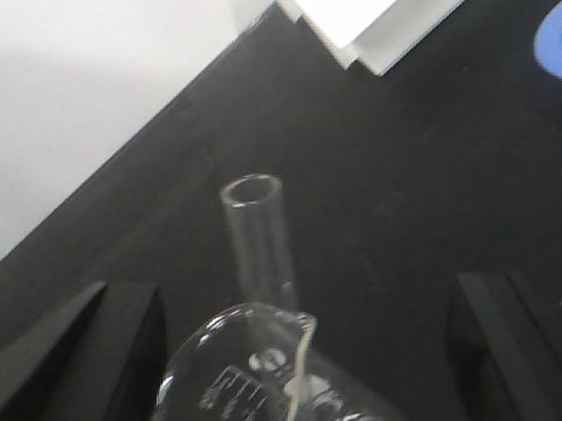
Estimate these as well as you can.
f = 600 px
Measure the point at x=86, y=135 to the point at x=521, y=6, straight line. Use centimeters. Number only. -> 47.2
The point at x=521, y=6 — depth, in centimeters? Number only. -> 40.2
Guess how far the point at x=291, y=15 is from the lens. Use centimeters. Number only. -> 59.6
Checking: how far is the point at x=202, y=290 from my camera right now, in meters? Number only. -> 0.460
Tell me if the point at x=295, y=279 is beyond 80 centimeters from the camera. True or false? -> false
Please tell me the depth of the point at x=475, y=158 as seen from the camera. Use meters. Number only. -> 0.352
